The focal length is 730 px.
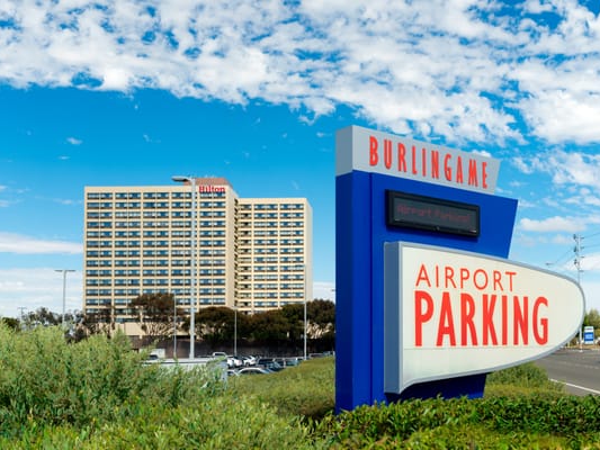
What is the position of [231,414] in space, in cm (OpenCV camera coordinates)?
(-52, 143, 553)

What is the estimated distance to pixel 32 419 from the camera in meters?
6.87

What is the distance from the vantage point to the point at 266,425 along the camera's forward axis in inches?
213

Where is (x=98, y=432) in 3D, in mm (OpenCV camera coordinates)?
(-1562, 1610, 5669)

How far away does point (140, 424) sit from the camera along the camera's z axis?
5.78 m

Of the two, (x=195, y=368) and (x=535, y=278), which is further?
(x=535, y=278)

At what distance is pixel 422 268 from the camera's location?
11155 millimetres

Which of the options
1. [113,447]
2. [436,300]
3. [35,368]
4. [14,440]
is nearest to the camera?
[113,447]

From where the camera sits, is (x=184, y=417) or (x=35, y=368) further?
(x=35, y=368)

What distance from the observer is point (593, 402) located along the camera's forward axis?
10747 mm

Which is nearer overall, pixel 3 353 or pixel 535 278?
pixel 3 353

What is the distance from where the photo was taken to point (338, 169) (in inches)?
430

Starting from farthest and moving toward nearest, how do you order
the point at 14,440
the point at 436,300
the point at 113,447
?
the point at 436,300, the point at 14,440, the point at 113,447

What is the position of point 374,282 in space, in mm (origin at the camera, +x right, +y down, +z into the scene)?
(1083, 845, 10655)

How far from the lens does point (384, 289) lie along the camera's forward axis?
35.3 ft

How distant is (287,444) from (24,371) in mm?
3739

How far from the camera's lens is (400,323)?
1063 centimetres

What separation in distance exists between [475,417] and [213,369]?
332 cm

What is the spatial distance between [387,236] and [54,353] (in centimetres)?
507

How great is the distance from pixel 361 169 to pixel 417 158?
4.56 ft

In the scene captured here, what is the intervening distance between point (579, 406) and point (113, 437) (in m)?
7.22

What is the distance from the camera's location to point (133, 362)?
797 centimetres

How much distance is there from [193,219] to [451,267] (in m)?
22.7
